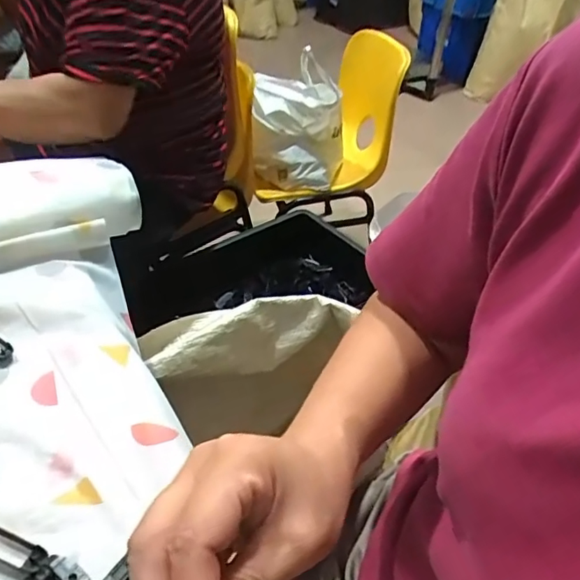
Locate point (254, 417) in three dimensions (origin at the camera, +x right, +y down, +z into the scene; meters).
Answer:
(-0.057, 0.207, 0.851)

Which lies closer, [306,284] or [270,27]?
[306,284]

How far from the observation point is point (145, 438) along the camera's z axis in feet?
1.354

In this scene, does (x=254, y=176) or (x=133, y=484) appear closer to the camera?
(x=133, y=484)

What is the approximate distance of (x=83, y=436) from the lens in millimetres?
414

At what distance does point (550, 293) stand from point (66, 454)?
0.359 m

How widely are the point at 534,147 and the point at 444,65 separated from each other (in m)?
2.196

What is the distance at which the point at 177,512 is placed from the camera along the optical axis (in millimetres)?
204

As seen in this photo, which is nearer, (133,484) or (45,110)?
(133,484)

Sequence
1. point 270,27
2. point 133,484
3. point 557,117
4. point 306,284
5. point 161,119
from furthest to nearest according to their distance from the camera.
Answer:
point 270,27 → point 306,284 → point 161,119 → point 133,484 → point 557,117

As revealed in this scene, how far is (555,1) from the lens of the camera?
188.0 cm

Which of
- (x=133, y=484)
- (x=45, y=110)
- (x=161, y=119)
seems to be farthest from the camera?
(x=161, y=119)

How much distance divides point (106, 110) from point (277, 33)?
222.2 centimetres

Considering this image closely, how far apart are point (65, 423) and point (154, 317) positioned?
2.318 ft

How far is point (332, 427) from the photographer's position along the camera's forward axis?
27.6 centimetres

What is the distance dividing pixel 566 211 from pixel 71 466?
0.372 meters

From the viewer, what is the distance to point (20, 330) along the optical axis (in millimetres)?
488

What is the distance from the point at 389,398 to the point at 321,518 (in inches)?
4.58

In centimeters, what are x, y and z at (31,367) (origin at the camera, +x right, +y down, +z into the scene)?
(-23.0, 6.9, 46.5)

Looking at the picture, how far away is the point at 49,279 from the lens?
541mm

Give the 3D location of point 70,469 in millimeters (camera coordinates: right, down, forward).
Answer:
(-166, 135, 395)

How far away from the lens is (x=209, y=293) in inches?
45.55

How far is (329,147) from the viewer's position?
1208 mm
